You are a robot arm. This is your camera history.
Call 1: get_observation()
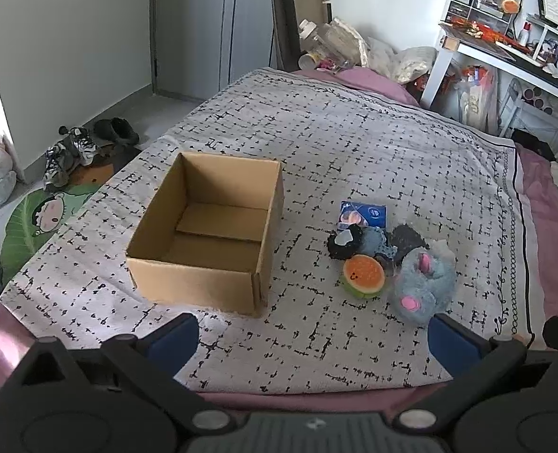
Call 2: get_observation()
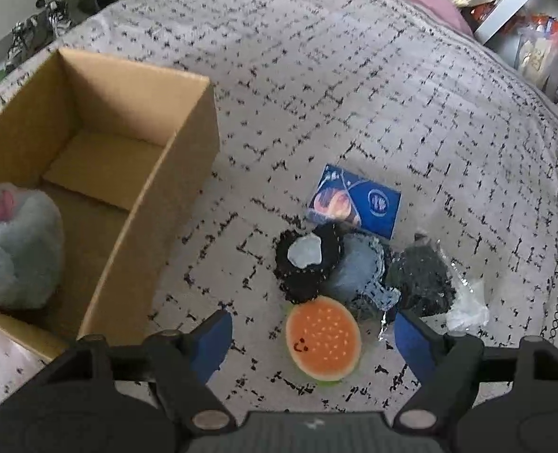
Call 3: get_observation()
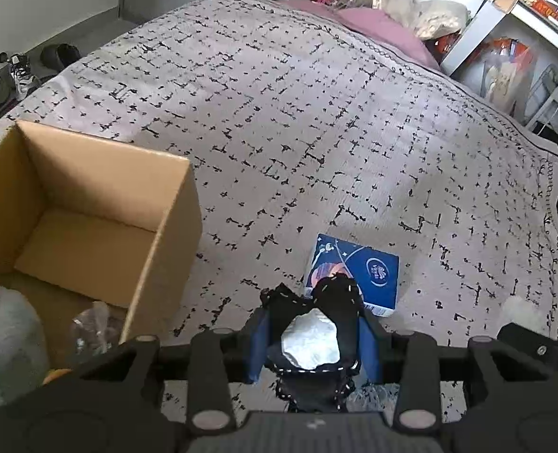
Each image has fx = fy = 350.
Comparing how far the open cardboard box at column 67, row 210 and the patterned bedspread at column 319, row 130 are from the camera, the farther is the patterned bedspread.
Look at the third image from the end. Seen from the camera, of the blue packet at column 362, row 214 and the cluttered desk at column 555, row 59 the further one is the cluttered desk.
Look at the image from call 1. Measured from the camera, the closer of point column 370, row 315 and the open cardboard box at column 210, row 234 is point column 370, row 315.
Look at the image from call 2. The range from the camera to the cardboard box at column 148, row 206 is seven inches.
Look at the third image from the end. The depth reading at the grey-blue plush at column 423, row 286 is fifteen inches.
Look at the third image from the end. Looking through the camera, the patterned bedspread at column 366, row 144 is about twenty-eight inches away.
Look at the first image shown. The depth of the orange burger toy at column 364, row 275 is seventeen inches.
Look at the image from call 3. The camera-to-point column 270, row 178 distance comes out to thirteen inches.
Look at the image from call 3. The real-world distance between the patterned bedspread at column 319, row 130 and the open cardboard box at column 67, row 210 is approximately eleven inches.
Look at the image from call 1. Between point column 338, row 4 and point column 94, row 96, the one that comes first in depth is point column 338, row 4.
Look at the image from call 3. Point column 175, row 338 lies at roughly nine inches from the camera.
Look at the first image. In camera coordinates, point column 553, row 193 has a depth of twenty-five inches.
